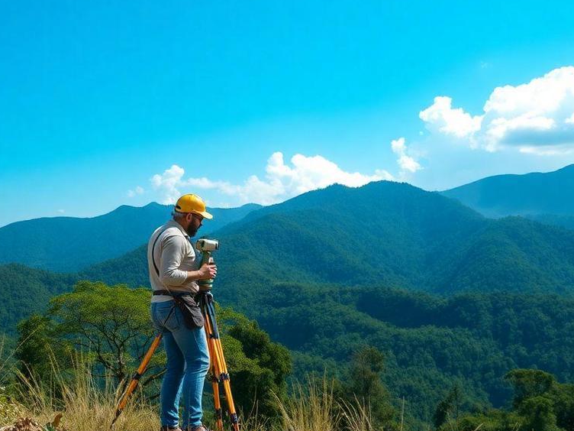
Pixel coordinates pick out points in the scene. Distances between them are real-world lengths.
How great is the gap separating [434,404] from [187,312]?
275 feet

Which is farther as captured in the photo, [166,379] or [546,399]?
[546,399]

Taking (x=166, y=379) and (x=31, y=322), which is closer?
(x=166, y=379)

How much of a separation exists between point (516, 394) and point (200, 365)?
45.5 metres

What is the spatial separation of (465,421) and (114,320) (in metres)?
25.3

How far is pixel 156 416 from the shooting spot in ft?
16.0

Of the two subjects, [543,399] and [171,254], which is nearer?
[171,254]

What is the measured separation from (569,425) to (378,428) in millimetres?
39943

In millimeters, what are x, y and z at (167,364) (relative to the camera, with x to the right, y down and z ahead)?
(-1028, 1288, 4135)

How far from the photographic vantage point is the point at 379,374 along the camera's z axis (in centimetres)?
4278

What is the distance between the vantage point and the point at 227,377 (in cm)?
413

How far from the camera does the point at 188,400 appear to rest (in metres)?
3.94

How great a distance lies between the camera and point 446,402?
4281 centimetres

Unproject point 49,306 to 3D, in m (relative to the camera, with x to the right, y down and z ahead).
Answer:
(-9.57, 3.70, 19.44)

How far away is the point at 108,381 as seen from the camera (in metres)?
3.81

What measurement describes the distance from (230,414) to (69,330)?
52.9ft

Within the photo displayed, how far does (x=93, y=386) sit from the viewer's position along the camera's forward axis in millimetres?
3826

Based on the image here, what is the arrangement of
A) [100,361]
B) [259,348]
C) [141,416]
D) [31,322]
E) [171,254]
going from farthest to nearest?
[259,348]
[31,322]
[100,361]
[141,416]
[171,254]

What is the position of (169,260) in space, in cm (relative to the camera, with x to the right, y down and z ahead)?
(-93, 36, 378)

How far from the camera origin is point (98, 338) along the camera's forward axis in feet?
58.1

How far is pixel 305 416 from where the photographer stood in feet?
12.4

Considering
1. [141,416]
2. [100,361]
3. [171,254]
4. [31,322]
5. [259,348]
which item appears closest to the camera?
[171,254]

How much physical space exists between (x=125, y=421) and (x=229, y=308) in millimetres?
16845
